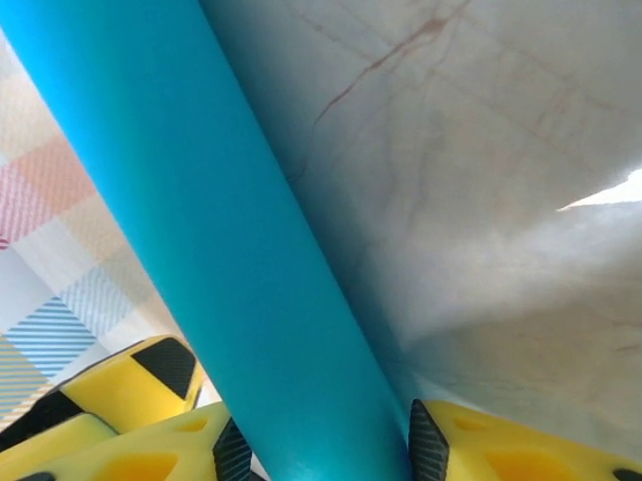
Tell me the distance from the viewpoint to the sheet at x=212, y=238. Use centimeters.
Close to 6.5 cm.
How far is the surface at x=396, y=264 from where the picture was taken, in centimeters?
Around 8.2 cm.
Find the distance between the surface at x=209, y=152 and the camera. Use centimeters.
Looks like 6.4 cm.
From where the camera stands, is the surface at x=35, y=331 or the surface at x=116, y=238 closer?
The closer one is the surface at x=116, y=238.
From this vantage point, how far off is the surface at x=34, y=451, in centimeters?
The depth is 11.7 cm.
